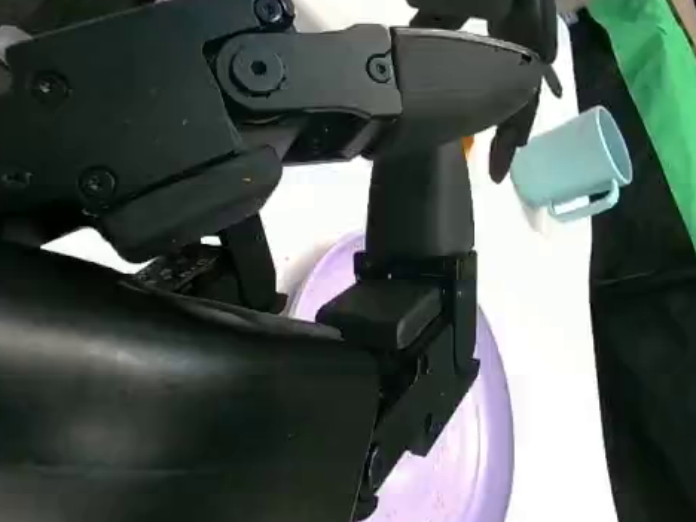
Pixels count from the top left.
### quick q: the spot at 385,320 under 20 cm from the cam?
yes

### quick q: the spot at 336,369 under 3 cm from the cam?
no

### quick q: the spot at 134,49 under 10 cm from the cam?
yes

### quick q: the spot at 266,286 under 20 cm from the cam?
yes

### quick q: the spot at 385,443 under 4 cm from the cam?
no

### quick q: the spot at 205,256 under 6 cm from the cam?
no

